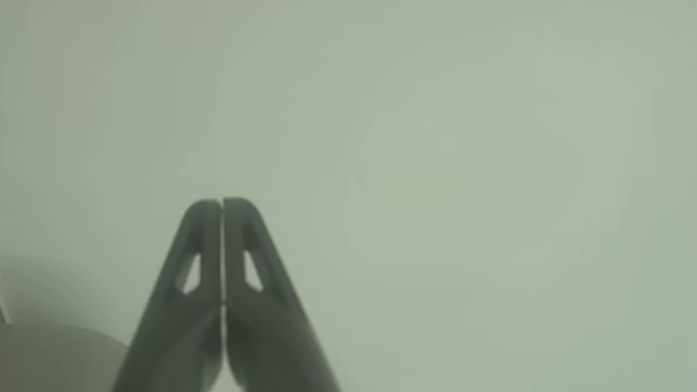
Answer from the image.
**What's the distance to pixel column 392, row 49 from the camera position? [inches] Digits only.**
29.2

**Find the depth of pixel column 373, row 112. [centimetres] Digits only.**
78.3

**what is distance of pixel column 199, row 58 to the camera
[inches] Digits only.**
28.1

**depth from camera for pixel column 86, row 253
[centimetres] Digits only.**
85.6

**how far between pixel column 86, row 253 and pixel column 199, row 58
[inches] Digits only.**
14.8

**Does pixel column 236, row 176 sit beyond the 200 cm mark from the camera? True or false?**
False

